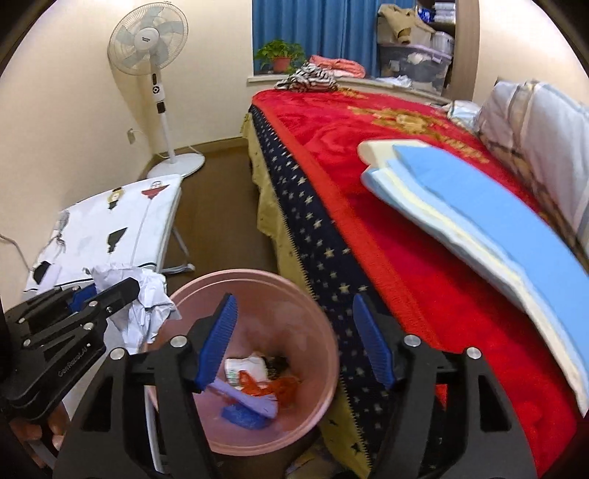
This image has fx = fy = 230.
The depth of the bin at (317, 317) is 27.4 centimetres.
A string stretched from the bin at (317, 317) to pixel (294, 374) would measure 24.8 centimetres.
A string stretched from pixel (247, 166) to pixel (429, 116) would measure 101.5 centimetres.
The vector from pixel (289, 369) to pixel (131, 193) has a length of 57.4 centimetres.
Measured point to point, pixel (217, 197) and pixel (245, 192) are 14.7 centimetres apart.
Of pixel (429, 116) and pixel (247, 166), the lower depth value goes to pixel (429, 116).
